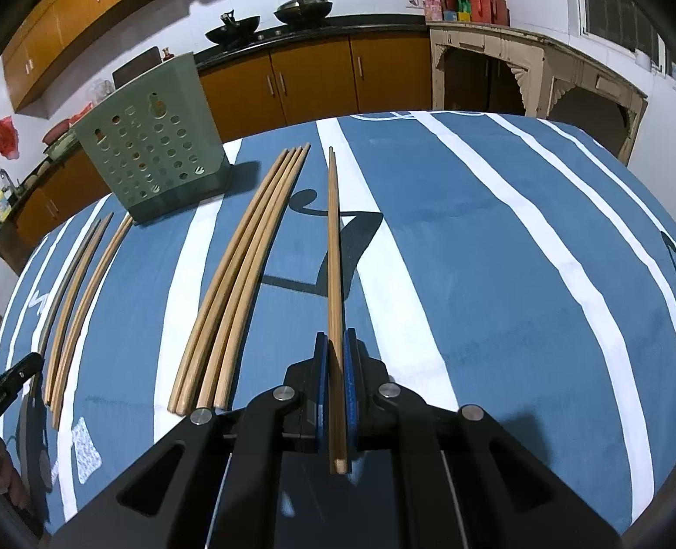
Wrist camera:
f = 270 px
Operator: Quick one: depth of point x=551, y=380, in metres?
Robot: 0.099 metres.
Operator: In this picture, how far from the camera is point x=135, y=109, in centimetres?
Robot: 14.6 centimetres.
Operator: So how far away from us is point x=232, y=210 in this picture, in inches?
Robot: 8.6 inches.
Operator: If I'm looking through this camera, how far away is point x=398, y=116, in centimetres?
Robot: 31.4 centimetres.
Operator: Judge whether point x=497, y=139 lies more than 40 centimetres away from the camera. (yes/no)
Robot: No.
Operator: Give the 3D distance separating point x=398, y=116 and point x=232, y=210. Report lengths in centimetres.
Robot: 25.4 centimetres.
